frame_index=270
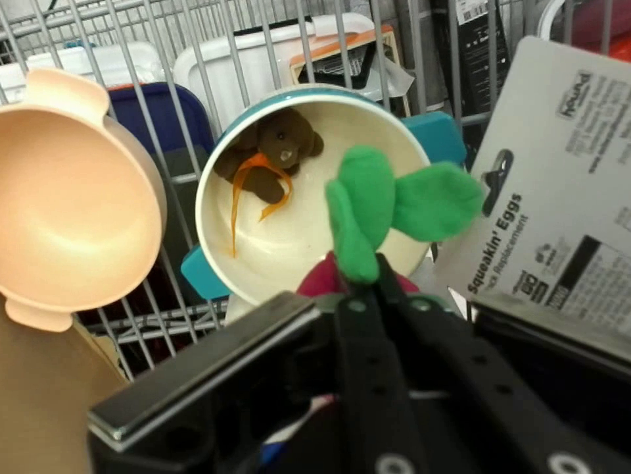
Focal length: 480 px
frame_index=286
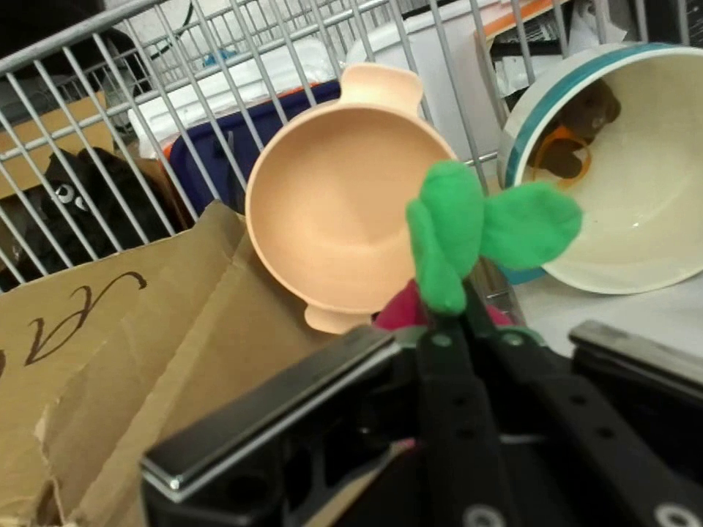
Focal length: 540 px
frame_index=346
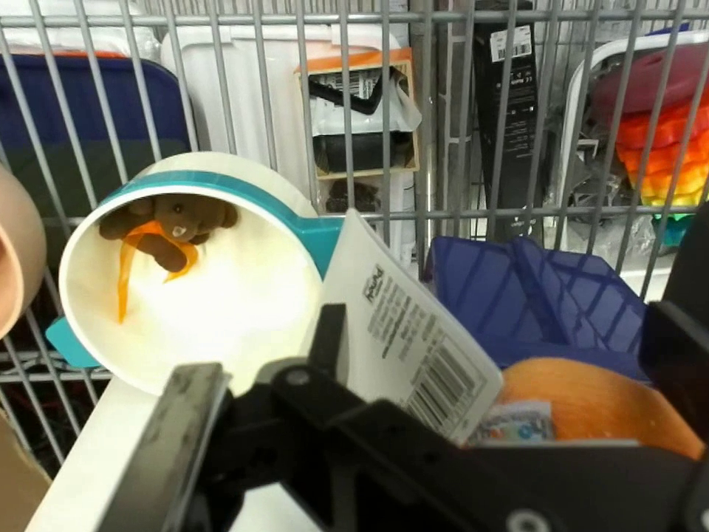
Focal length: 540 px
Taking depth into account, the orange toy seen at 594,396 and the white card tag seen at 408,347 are 5 centimeters apart.
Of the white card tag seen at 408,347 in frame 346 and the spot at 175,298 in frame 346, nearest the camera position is the white card tag seen at 408,347 in frame 346.
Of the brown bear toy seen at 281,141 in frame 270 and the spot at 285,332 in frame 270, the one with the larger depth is the brown bear toy seen at 281,141 in frame 270.
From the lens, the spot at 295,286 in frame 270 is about 29 centimeters away.
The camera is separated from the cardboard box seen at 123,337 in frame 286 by 21 centimeters.
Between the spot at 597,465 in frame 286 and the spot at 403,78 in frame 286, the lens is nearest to the spot at 597,465 in frame 286.
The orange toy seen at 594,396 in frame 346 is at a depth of 14 centimeters.
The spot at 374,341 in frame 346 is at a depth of 17 centimeters.
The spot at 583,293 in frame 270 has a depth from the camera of 17 centimeters.
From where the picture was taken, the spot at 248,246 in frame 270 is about 30 centimeters away.
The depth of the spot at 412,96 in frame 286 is 26 centimeters.
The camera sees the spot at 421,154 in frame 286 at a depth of 29 centimeters.
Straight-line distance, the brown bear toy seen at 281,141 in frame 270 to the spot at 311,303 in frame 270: 15 centimeters.
